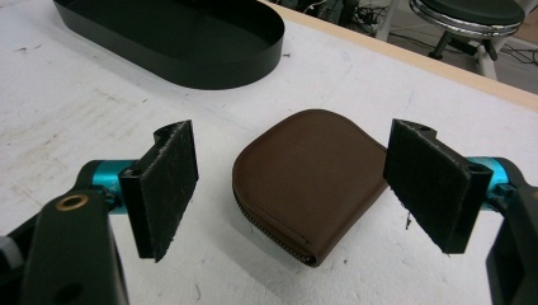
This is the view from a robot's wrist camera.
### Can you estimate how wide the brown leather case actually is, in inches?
3.2 inches

